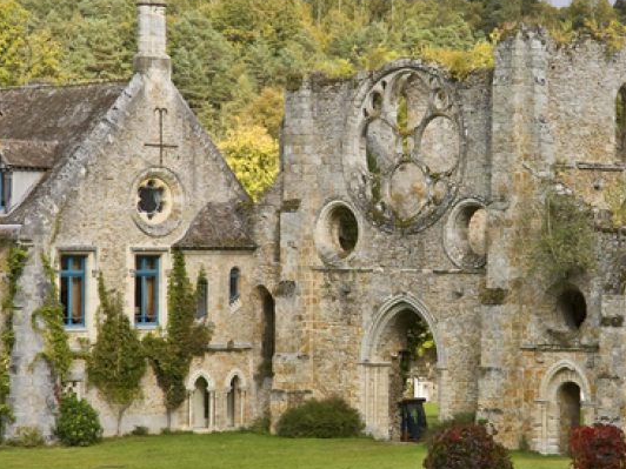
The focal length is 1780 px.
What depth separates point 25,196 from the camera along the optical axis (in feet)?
139

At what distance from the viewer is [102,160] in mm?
43001

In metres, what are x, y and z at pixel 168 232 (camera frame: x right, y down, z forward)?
(-3.57, -0.06, 44.39)

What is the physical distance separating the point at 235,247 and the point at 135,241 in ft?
8.87

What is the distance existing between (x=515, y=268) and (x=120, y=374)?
10034 millimetres

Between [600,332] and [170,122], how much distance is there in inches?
505

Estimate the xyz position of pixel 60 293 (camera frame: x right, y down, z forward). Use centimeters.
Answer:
(-593, 139, 4219)

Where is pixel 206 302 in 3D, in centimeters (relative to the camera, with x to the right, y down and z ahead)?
(-266, 171, 4471)

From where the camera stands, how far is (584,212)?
38.4m

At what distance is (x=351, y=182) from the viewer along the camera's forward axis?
143ft

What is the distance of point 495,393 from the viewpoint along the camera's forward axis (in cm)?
3937

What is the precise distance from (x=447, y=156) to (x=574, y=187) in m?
3.48

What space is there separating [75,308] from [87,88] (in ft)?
20.8

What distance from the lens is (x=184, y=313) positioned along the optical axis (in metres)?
44.0

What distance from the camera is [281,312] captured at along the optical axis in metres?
44.1

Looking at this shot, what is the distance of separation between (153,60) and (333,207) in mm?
5774

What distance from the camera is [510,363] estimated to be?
129ft

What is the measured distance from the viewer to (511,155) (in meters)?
39.7
